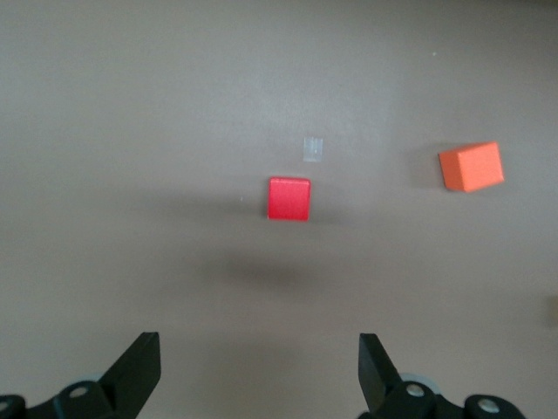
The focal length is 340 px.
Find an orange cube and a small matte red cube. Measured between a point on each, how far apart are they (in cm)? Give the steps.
Orange cube: pixel (472, 168), depth ≈ 40.0 cm
Small matte red cube: pixel (289, 192), depth ≈ 39.6 cm
Difference across the image ≈ 21.9 cm
Depth difference = 40.0 - 39.6 = 0.4 cm
Total distance = √(difference across the image² + depth difference²) = √(21.9² + 0.4²) = 21.9 cm
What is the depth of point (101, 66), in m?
0.415
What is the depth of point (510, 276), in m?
0.474
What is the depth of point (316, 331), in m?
0.478
